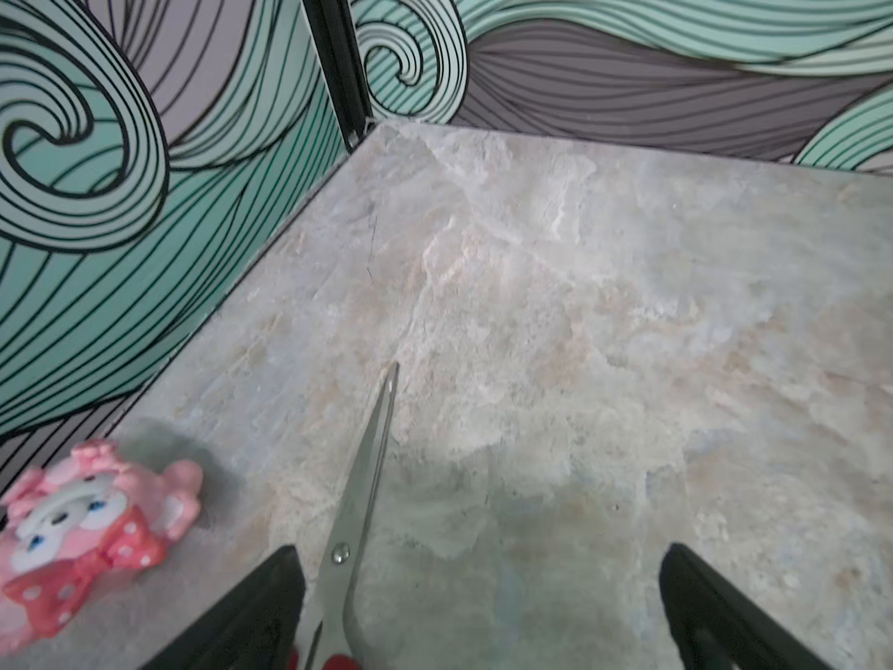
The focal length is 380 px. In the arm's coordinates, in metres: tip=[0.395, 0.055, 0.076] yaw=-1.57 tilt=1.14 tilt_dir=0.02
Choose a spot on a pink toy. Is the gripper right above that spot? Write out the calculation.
Pink toy: at (80, 534)
Going straight down, the gripper lands at: (486, 601)
Error right in the image: about -0.140 m
Error up in the image: about 0.016 m
Image right, in the arm's axes = (cos(yaw), sin(yaw)) = (cos(-1.57), sin(-1.57)) = (0.001, -1.000)
Image up, in the arm's axes = (-sin(yaw), cos(yaw)) = (1.000, 0.001)
Move = error right * image right + error up * image up = -0.140 * (0.001, -1.000) + 0.016 * (1.000, 0.001) = (0.016, 0.140) m
Target = tip + move = (0.395, 0.055) + (0.016, 0.140) = (0.411, 0.195) m
Length of the move = sqrt(0.016^2 + 0.140^2) = 0.141 m
Lined up (within 0.02 m)? 0.141 >= 0.02, so no
